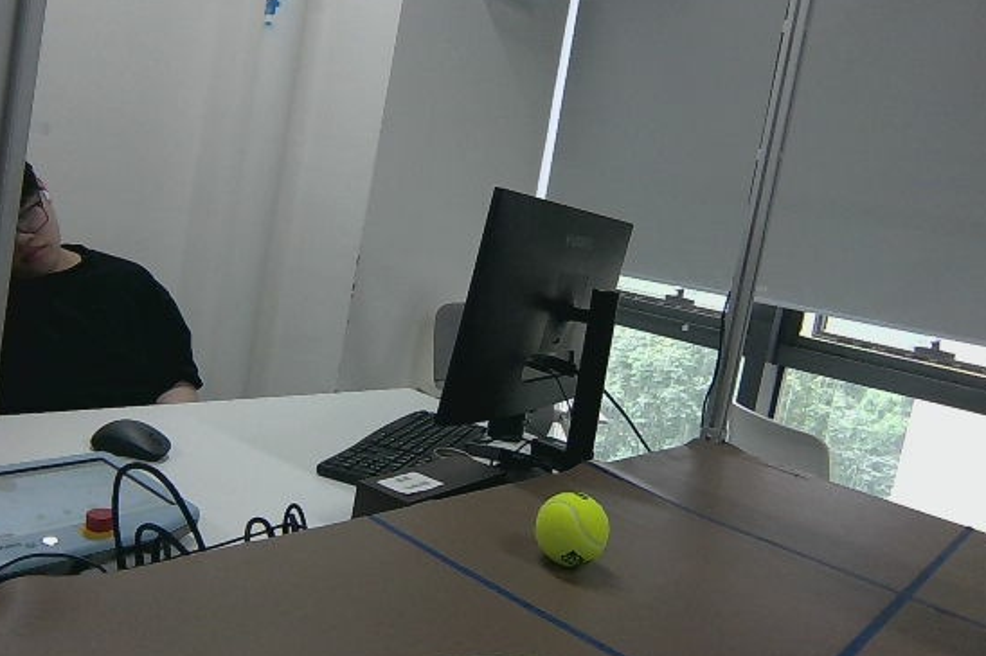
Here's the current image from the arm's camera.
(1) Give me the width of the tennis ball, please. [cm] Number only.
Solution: 7
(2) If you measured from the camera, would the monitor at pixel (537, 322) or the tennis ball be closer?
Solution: tennis ball
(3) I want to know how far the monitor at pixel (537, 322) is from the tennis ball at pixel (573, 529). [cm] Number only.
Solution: 50
